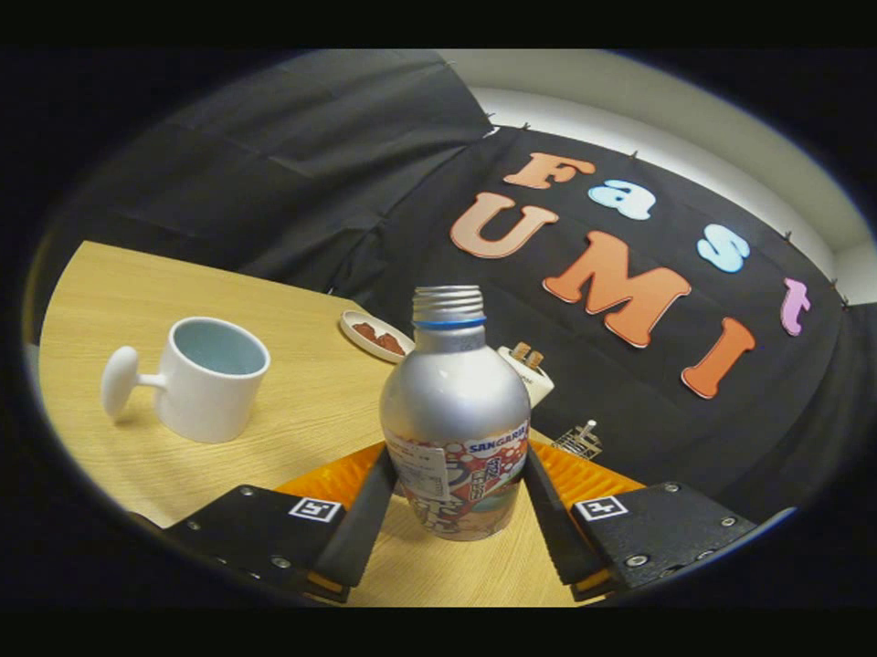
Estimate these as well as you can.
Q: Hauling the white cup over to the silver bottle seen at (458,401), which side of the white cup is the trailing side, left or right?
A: left
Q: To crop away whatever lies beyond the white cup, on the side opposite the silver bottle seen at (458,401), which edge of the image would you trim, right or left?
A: left
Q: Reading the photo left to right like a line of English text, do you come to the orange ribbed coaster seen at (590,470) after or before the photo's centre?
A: after
